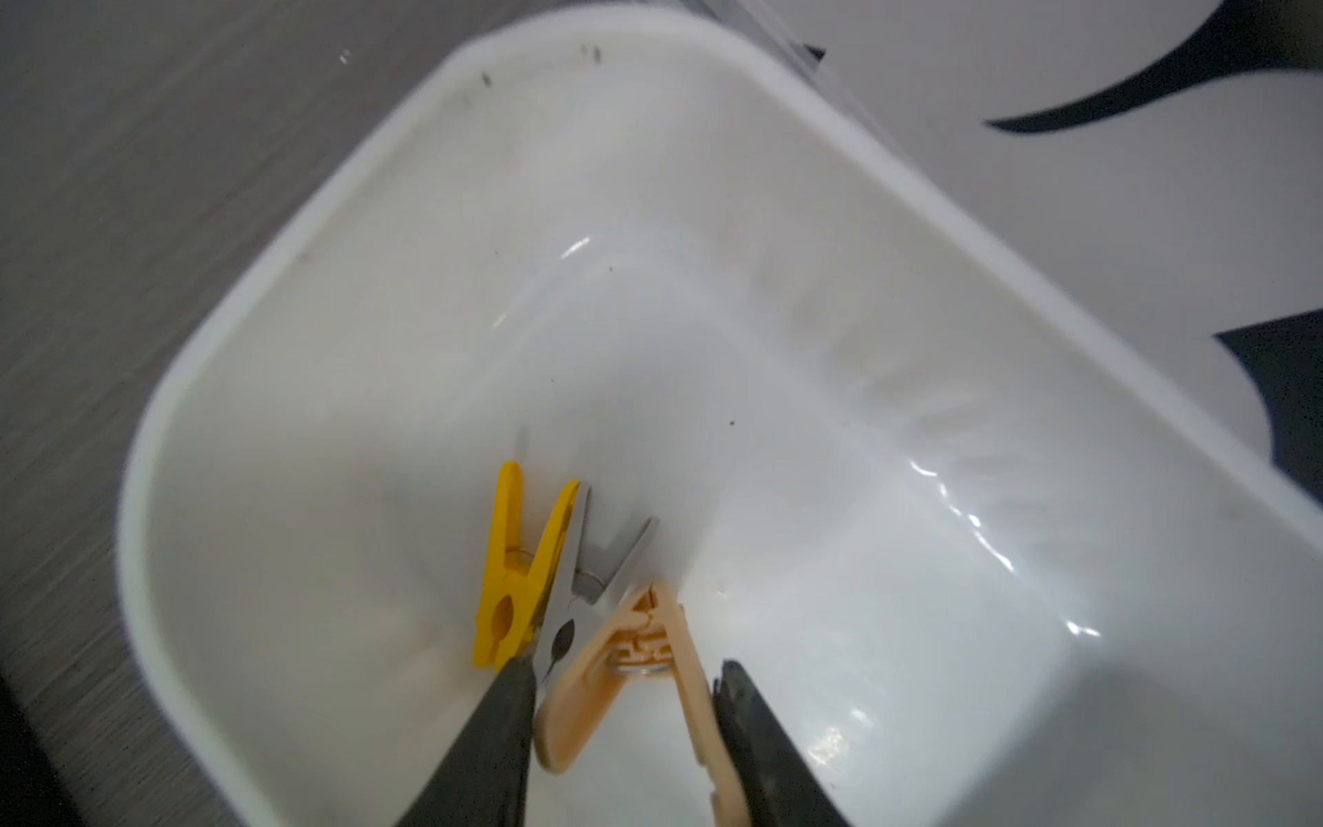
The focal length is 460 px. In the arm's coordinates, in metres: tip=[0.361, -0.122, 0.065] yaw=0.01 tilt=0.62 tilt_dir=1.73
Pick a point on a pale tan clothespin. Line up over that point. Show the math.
Pale tan clothespin: pixel (616, 645)
Where the gripper would land: (651, 639)
Gap right in the picture ≈ -0.009 m
Gap up in the picture ≈ -0.001 m
Picture right, in the arm's axes = (cos(yaw), sin(yaw)) = (cos(0.01), sin(0.01)) = (1.000, 0.010)
Picture up, in the arm's axes = (-sin(yaw), cos(yaw)) = (-0.010, 1.000)
Move = gap right × picture right + gap up × picture up = -0.009 × (1.000, 0.010) + (-0.001) × (-0.010, 1.000) = (-0.009, -0.001) m
New position = tip + move = (0.361, -0.122) + (-0.009, -0.001) = (0.352, -0.123) m
Length of the move = √((-0.009)² + (-0.001)²) = 0.009 m
Lined up to begin with (within 0.02 m)? 0.009 < 0.02, so yes
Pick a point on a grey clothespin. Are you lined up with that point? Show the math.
Grey clothespin: pixel (564, 621)
Where the gripper would land: (651, 639)
Gap right in the picture ≈ -0.026 m
Gap up in the picture ≈ 0.001 m
Picture right, in the arm's axes = (cos(yaw), sin(yaw)) = (cos(0.01), sin(0.01)) = (1.000, 0.010)
Picture up, in the arm's axes = (-sin(yaw), cos(yaw)) = (-0.010, 1.000)
Move = gap right × picture right + gap up × picture up = -0.026 × (1.000, 0.010) + 0.001 × (-0.010, 1.000) = (-0.026, 0.001) m
New position = tip + move = (0.361, -0.122) + (-0.026, 0.001) = (0.335, -0.121) m
Length of the move = √((-0.026)² + 0.001²) = 0.026 m
Lined up (within 0.02 m)? 0.026 ≥ 0.02, so no
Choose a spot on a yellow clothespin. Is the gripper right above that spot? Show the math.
Yellow clothespin: pixel (518, 573)
Where the gripper would land: (651, 639)
Gap right in the picture ≈ -0.040 m
Gap up in the picture ≈ 0.014 m
Picture right, in the arm's axes = (cos(yaw), sin(yaw)) = (cos(0.01), sin(0.01)) = (1.000, 0.010)
Picture up, in the arm's axes = (-sin(yaw), cos(yaw)) = (-0.010, 1.000)
Move = gap right × picture right + gap up × picture up = -0.040 × (1.000, 0.010) + 0.014 × (-0.010, 1.000) = (-0.040, 0.014) m
New position = tip + move = (0.361, -0.122) + (-0.040, 0.014) = (0.321, -0.108) m
Length of the move = √((-0.040)² + 0.014²) = 0.042 m
Lined up (within 0.02 m)? 0.042 ≥ 0.02, so no
